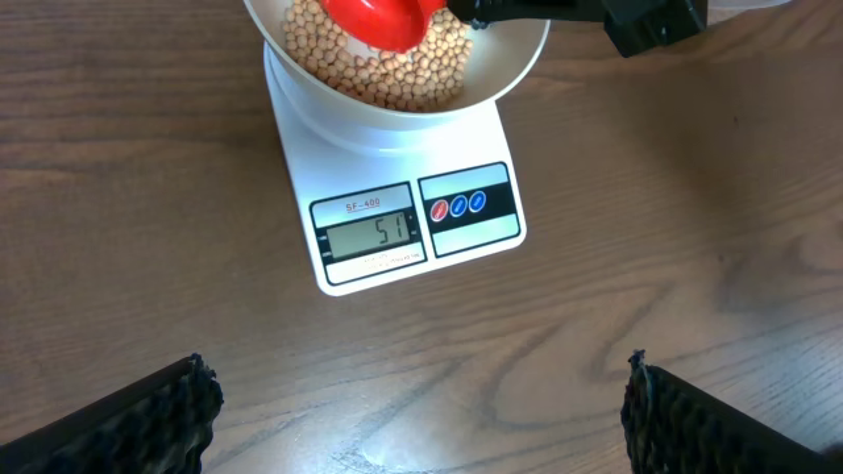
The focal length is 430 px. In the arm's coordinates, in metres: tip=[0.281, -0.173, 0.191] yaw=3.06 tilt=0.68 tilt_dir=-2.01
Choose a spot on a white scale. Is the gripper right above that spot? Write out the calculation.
White scale: at (408, 198)
Spot straight below the gripper: (342, 338)
Gap right in the picture ~ 0.039 m
Gap up in the picture ~ 0.092 m
Picture right, in the arm's axes = (cos(yaw), sin(yaw)) = (cos(3.06), sin(3.06)) = (-0.997, 0.082)
Picture up, in the arm's axes = (-sin(yaw), cos(yaw)) = (-0.082, -0.997)
Move = gap right * picture right + gap up * picture up = 0.039 * (-0.997, 0.082) + 0.092 * (-0.082, -0.997) = (-0.046, -0.089) m
Target = tip + move = (0.281, -0.173) + (-0.046, -0.089) = (0.235, -0.262) m
Length of the move = sqrt((-0.046)**2 + (-0.089)**2) = 0.100 m
Lined up (within 0.02 m)? 0.100 >= 0.02, so no
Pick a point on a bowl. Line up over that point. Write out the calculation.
Bowl: at (510, 41)
Spot straight below the gripper: (342, 338)
Gap right in the picture ~ 0.082 m
Gap up in the picture ~ 0.174 m
Picture right, in the arm's axes = (cos(yaw), sin(yaw)) = (cos(3.06), sin(3.06)) = (-0.997, 0.082)
Picture up, in the arm's axes = (-sin(yaw), cos(yaw)) = (-0.082, -0.997)
Move = gap right * picture right + gap up * picture up = 0.082 * (-0.997, 0.082) + 0.174 * (-0.082, -0.997) = (-0.096, -0.167) m
Target = tip + move = (0.281, -0.173) + (-0.096, -0.167) = (0.185, -0.340) m
Length of the move = sqrt((-0.096)**2 + (-0.167)**2) = 0.193 m
Lined up already (within 0.02 m)? 0.193 >= 0.02, so no
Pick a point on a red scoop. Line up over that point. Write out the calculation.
Red scoop: at (387, 24)
Spot straight below the gripper: (342, 338)
Gap right in the picture ~ 0.012 m
Gap up in the picture ~ 0.177 m
Picture right, in the arm's axes = (cos(yaw), sin(yaw)) = (cos(3.06), sin(3.06)) = (-0.997, 0.082)
Picture up, in the arm's axes = (-sin(yaw), cos(yaw)) = (-0.082, -0.997)
Move = gap right * picture right + gap up * picture up = 0.012 * (-0.997, 0.082) + 0.177 * (-0.082, -0.997) = (-0.026, -0.175) m
Target = tip + move = (0.281, -0.173) + (-0.026, -0.175) = (0.255, -0.348) m
Length of the move = sqrt((-0.026)**2 + (-0.175)**2) = 0.177 m
Lined up already (within 0.02 m)? 0.177 >= 0.02, so no
